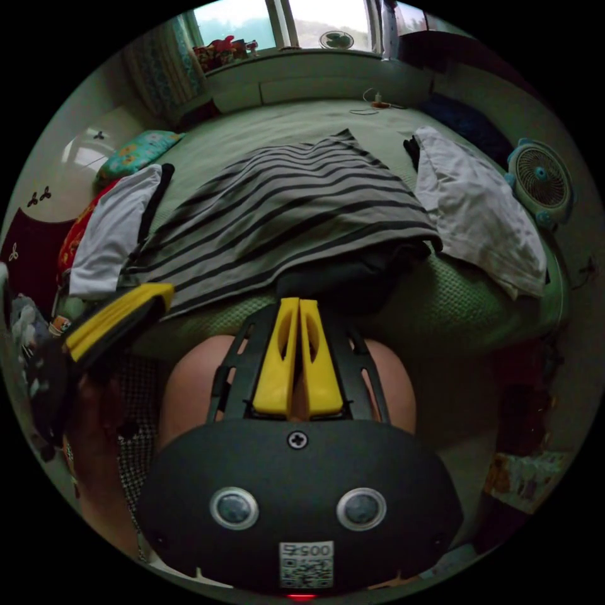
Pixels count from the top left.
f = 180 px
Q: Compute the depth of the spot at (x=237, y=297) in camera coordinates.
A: 254 millimetres
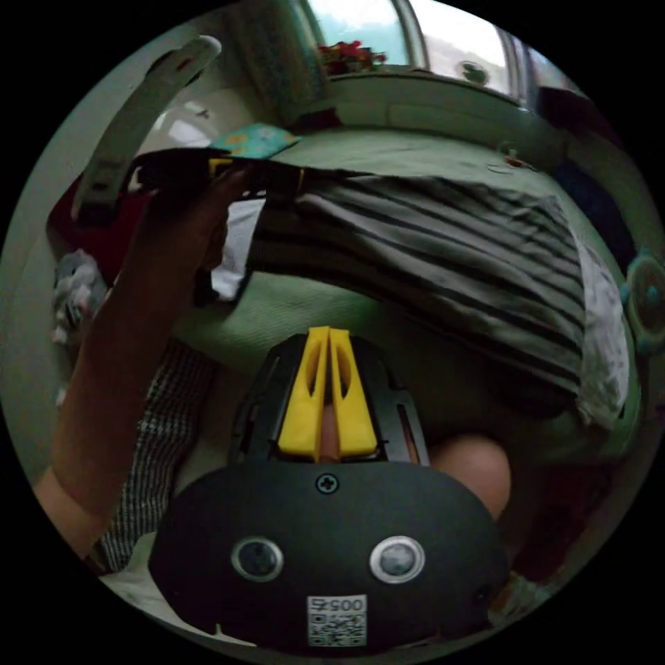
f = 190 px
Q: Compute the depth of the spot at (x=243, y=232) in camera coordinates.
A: 392 millimetres
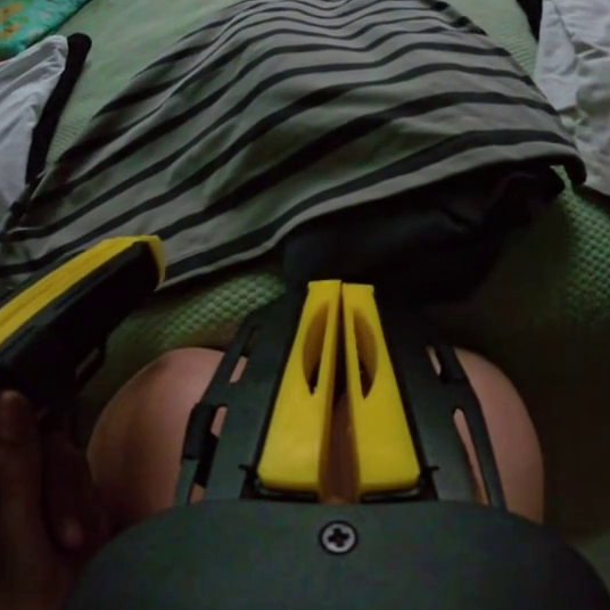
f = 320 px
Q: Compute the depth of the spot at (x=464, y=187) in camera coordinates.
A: 165 millimetres
